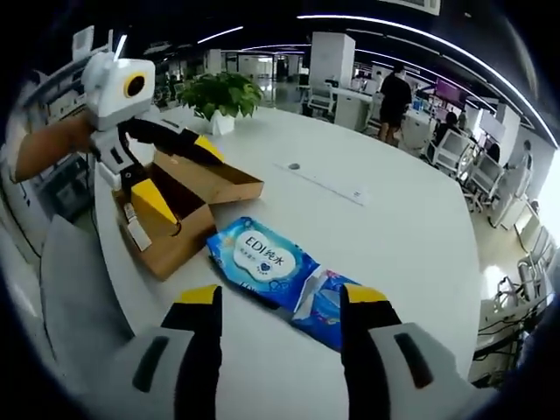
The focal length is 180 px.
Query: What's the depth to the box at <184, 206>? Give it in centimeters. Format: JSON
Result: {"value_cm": 38.2}
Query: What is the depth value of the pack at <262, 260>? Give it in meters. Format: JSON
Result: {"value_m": 0.288}
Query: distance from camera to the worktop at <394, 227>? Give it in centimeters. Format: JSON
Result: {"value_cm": 39.4}
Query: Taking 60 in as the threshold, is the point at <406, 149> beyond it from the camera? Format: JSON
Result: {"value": true}
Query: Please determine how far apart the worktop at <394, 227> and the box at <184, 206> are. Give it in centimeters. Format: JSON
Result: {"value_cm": 50.6}
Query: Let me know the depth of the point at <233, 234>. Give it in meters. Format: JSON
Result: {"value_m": 0.324}
